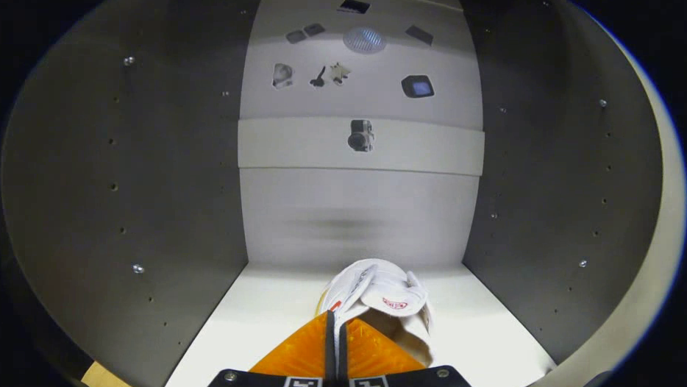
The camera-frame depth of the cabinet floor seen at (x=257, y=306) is 0.225 m.
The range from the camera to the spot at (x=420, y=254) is 0.333 m.
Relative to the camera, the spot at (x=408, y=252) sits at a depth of 0.332 m.
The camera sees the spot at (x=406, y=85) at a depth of 0.290 m.
